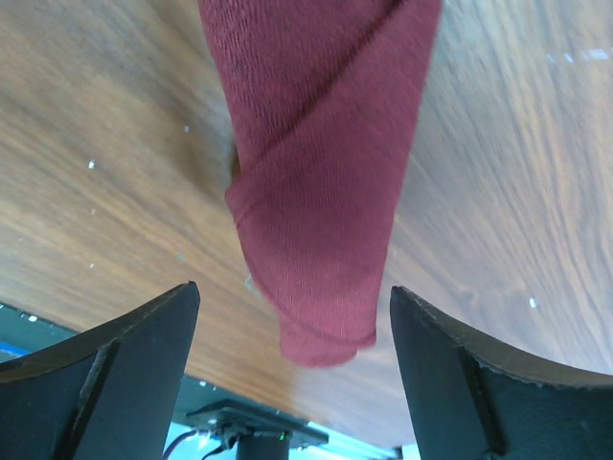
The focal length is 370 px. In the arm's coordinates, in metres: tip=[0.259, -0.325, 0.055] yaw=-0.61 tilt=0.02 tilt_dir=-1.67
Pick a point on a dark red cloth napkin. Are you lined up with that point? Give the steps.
Dark red cloth napkin: at (322, 76)
Where the gripper would land: (292, 288)
Gap right in the picture ≈ 0.009 m
Gap up in the picture ≈ 0.083 m
Picture right, in the arm's axes = (cos(yaw), sin(yaw)) = (cos(-0.61), sin(-0.61)) = (0.820, -0.573)
Picture up, in the arm's axes = (-sin(yaw), cos(yaw)) = (0.573, 0.820)
Move = gap right × picture right + gap up × picture up = 0.009 × (0.820, -0.573) + 0.083 × (0.573, 0.820) = (0.055, 0.063) m
Target = tip + move = (0.259, -0.325) + (0.055, 0.063) = (0.314, -0.262) m
Length of the move = √(0.055² + 0.063²) = 0.084 m
Lined up (within 0.02 m)? 0.084 ≥ 0.02, so no
